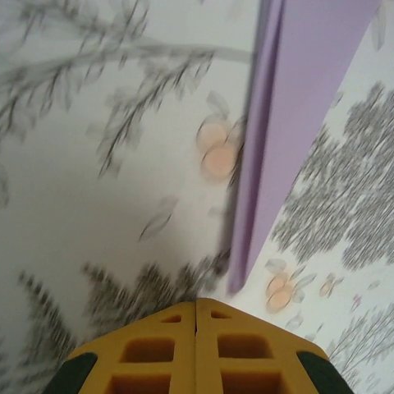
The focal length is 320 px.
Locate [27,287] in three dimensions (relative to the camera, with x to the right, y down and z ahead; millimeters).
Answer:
(-36, 19, 67)

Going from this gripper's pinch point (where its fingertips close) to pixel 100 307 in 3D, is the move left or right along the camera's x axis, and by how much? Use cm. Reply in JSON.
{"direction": "left", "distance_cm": 2.3}

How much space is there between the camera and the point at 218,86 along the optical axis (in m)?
0.074

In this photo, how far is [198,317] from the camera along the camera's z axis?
78 millimetres

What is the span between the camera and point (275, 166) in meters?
0.091

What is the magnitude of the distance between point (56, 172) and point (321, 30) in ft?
0.240

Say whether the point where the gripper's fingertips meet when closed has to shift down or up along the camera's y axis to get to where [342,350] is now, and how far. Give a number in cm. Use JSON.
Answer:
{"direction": "down", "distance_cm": 3.8}

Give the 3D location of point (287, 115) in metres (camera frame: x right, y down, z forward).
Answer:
(0.024, -0.022, 0.087)

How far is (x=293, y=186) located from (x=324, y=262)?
4.0 centimetres

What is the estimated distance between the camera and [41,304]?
0.230 ft

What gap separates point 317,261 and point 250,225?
0.040m

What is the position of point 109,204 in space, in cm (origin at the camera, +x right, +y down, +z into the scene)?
(-1.9, 0.2, 7.0)

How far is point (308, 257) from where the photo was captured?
11.4cm

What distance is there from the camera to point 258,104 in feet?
0.263

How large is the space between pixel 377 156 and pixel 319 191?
0.028 meters

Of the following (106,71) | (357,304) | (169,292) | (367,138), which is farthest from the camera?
(357,304)

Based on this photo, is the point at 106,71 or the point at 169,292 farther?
the point at 169,292

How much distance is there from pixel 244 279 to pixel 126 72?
2.68 inches

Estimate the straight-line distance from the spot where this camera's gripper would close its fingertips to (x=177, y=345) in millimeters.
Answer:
27

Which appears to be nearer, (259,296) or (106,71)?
(106,71)

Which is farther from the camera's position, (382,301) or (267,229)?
(382,301)

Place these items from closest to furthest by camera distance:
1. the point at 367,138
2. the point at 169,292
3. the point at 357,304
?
the point at 169,292, the point at 367,138, the point at 357,304

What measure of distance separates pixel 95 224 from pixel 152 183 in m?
0.015

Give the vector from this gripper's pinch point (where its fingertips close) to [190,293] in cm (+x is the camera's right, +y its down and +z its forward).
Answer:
(-0.1, -0.8, -0.2)

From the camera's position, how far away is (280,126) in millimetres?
86

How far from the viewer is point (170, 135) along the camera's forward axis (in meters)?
0.072

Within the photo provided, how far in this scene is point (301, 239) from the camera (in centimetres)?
10.8
